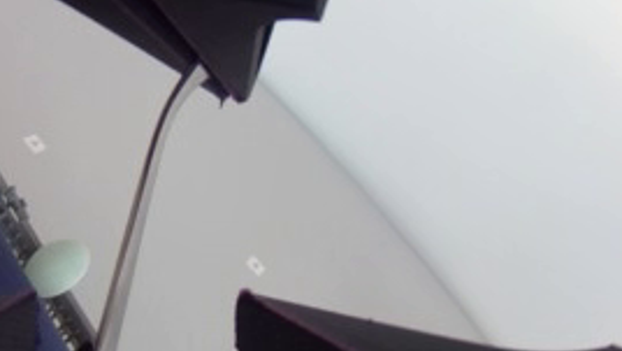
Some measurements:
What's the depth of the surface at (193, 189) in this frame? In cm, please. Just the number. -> 50.9
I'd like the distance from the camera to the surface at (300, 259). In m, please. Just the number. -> 0.556
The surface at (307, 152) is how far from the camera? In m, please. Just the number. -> 0.700
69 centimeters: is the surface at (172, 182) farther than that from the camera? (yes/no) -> no
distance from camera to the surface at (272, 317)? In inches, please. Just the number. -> 3.9
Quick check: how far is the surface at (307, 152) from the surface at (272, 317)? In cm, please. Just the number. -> 60.3
